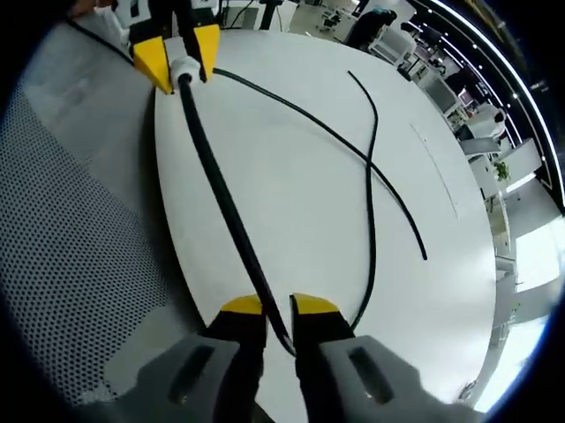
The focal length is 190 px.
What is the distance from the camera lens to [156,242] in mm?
156

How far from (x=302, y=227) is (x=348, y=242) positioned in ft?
0.196

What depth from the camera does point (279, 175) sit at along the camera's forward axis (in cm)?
20.7

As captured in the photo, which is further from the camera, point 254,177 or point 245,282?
point 254,177

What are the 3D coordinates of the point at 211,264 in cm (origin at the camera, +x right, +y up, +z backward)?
(-6.6, -4.8, -15.8)

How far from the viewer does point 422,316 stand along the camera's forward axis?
0.686 feet

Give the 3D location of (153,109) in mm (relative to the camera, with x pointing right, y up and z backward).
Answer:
(-196, 156, -198)

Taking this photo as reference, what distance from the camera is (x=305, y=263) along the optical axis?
0.604 feet

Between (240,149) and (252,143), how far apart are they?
0.059 ft

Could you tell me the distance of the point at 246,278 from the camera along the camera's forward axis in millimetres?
164

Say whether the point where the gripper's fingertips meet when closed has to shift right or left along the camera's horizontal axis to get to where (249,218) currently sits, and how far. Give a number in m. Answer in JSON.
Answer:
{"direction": "left", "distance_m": 0.037}

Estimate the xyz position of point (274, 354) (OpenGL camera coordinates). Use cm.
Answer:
(-0.8, -14.1, -14.6)

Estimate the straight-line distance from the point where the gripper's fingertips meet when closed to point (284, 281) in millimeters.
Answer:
48

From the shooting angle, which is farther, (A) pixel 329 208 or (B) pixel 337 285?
(A) pixel 329 208

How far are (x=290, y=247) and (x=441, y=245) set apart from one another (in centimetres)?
32.6

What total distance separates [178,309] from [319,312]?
13.7 centimetres

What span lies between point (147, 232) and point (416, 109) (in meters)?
0.777

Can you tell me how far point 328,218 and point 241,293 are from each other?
0.123 meters

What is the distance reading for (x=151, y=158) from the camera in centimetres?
17.9

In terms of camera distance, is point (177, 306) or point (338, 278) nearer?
point (177, 306)

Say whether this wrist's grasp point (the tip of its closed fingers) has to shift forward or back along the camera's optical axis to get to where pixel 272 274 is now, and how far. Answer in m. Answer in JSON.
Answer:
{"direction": "forward", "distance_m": 0.047}

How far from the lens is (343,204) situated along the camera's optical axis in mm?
220

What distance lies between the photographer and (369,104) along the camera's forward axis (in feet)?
1.084

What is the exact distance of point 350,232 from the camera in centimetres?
21.2

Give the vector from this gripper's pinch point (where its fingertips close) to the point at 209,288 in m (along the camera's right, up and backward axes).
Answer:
(-0.071, -0.007, -0.026)
